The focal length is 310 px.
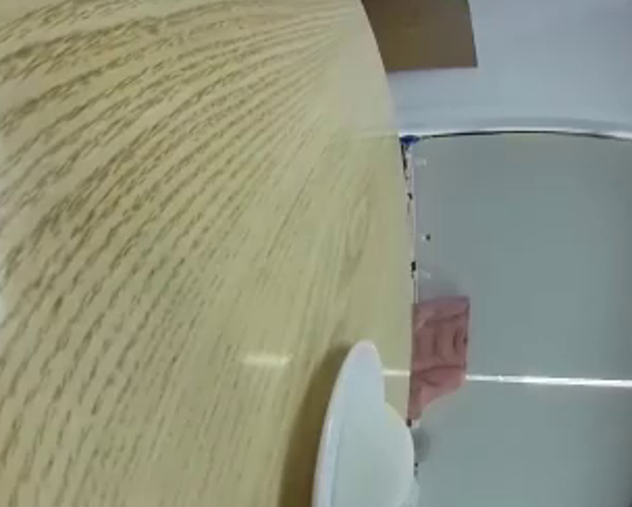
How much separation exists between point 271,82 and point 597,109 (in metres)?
2.283

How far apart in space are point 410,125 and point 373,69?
1.837 m

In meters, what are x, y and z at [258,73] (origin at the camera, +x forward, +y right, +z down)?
(0.113, -0.021, -0.064)

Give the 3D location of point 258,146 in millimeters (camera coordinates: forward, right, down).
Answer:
(111, -19, -37)

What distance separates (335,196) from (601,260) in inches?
85.88

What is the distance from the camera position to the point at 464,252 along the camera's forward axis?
187.2 centimetres

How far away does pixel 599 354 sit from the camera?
145.5 centimetres

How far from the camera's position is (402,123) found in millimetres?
1937

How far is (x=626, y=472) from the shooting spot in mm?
1190

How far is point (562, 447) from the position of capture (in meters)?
1.436

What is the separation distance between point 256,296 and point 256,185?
0.036 metres

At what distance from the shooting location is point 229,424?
0.083 metres

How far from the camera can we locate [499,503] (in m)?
1.532

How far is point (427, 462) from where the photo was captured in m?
1.800

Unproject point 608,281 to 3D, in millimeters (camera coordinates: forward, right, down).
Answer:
(1489, 1784, 40)

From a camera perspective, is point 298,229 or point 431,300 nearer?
point 298,229

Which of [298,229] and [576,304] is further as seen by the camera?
[576,304]

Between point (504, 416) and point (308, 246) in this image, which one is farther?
point (504, 416)

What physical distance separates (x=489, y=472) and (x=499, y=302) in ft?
4.063

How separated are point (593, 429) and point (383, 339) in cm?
231.2

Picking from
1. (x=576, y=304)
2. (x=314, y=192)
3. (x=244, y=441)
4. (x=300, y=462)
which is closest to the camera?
(x=244, y=441)

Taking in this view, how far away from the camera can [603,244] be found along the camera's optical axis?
4.994 feet

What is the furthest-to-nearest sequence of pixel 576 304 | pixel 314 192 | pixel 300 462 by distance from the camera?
1. pixel 576 304
2. pixel 314 192
3. pixel 300 462
